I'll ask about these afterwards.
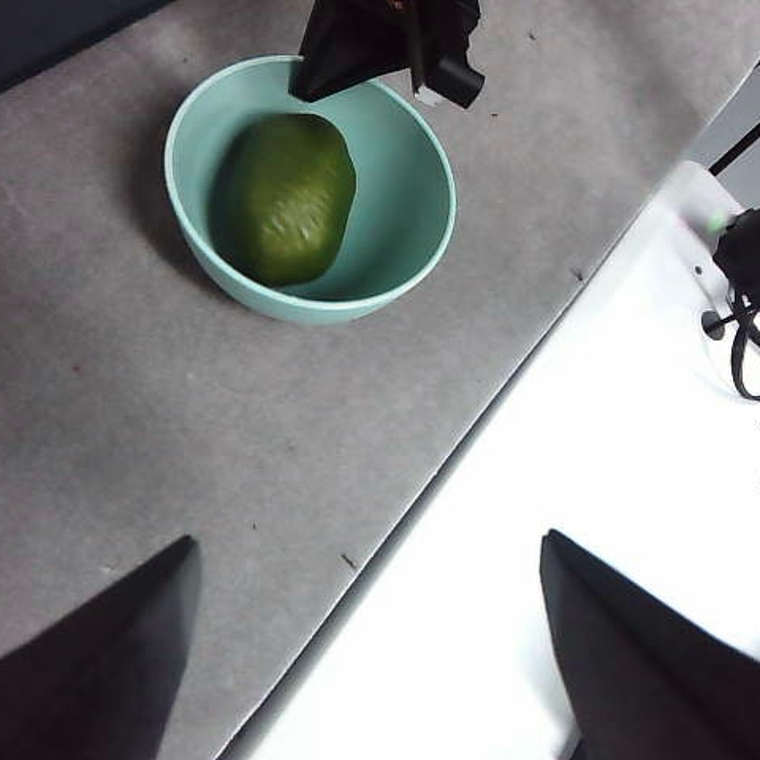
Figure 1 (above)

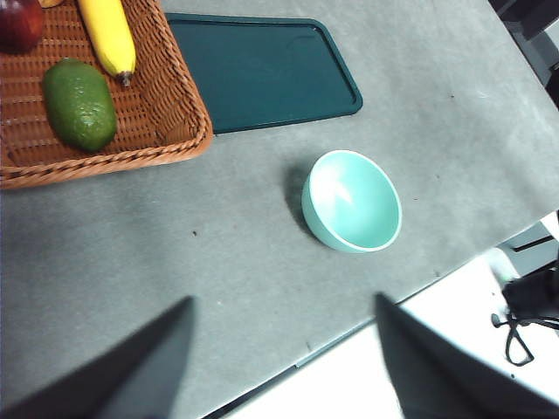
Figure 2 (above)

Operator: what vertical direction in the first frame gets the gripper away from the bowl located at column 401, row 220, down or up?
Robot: Down.
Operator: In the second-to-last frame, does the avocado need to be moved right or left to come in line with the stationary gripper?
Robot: Right.
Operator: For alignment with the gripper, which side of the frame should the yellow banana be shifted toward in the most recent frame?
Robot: Right.
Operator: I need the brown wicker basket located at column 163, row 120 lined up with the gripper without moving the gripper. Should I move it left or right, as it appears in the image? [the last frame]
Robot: Right.
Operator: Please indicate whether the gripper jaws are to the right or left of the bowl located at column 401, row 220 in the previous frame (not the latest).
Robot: Left.
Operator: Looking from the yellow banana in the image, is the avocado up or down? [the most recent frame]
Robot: Down.
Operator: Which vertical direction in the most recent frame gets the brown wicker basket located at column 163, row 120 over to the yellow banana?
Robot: Up.
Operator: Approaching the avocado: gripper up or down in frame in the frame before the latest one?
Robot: Up.
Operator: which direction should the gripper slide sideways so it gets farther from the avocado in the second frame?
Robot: Right.
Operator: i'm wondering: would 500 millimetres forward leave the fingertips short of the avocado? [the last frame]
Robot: No.
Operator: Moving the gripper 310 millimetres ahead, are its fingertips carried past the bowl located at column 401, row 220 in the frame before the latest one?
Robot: Yes.
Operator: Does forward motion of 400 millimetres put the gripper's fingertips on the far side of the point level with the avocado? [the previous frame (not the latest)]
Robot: Yes.
